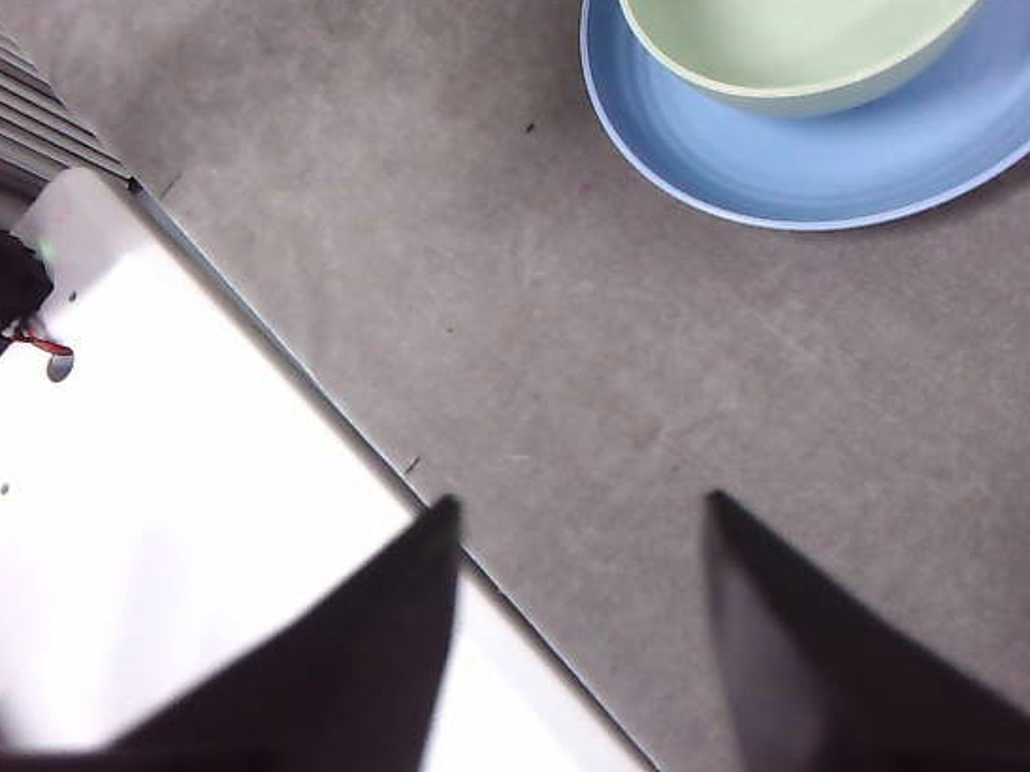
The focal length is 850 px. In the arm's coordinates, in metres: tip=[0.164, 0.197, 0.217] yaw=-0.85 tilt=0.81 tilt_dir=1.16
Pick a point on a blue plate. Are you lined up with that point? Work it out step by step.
Blue plate: at (899, 155)
Going straight down, the gripper lands at: (810, 583)
Gap right in the picture ≈ 0.047 m
Gap up in the picture ≈ 0.152 m
Picture right, in the arm's axes = (cos(yaw), sin(yaw)) = (cos(-0.85), sin(-0.85)) = (0.660, -0.751)
Picture up, in the arm's axes = (-sin(yaw), cos(yaw)) = (0.751, 0.660)
Move = gap right × picture right + gap up × picture up = 0.047 × (0.660, -0.751) + 0.152 × (0.751, 0.660) = (0.145, 0.065) m
Goal = tip + move = (0.164, 0.197) + (0.145, 0.065) = (0.309, 0.262) m
Distance to move = √(0.145² + 0.065²) = 0.159 m
Lined up (within 0.02 m)? 0.159 ≥ 0.02, so no
